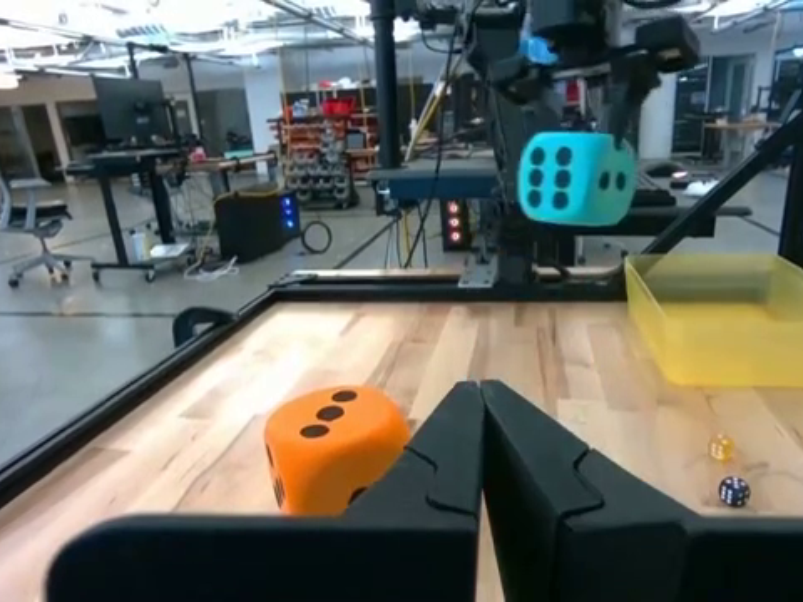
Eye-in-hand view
> Suppose the photo is turned upside down. Does the orange-red die at (335,433) end up nearer the bottom than the teal die at (577,186)?
no
> Reading this photo left to right like a line of text, which comes first, the orange-red die at (335,433) or the teal die at (577,186)?
the orange-red die
> If the teal die at (577,186) were nudged slightly to the right from the camera's view, would the teal die at (577,186) and the orange-red die at (335,433) end up closer together or further apart?
further apart
> If the camera pans steadily, which direction, right or left, makes the translucent yellow bin at (718,301) drop out of view soonest?
left
